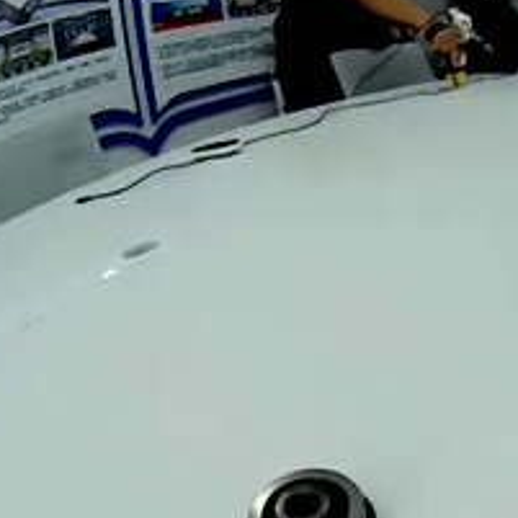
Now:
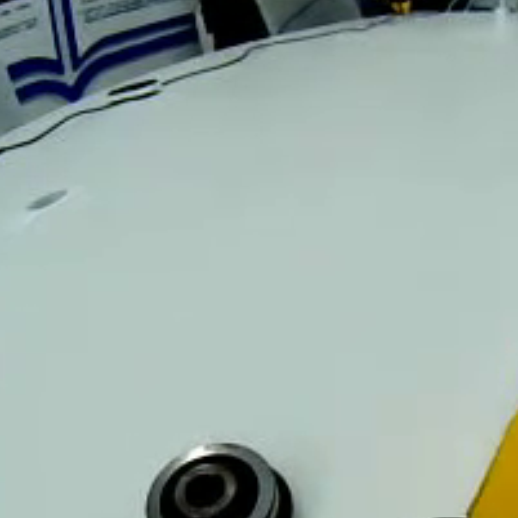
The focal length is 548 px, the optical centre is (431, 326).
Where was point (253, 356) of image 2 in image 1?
[343, 399]
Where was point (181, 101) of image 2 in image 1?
[264, 160]
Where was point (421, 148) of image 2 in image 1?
[494, 214]
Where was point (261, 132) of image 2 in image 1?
[343, 196]
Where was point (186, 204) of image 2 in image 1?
[276, 262]
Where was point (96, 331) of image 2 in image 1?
[196, 371]
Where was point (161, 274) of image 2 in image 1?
[255, 324]
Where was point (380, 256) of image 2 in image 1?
[457, 314]
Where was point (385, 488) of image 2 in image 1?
[458, 512]
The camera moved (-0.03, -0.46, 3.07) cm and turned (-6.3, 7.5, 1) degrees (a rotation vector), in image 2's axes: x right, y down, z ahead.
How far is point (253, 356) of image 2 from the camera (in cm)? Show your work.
Match in image 1: (343, 399)
Lens distortion: too large to triangulate
Estimated depth ≈ 22.2 cm
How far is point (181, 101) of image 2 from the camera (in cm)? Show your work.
Match in image 1: (264, 160)
Lens distortion: too large to triangulate
Estimated depth ≈ 66.8 cm
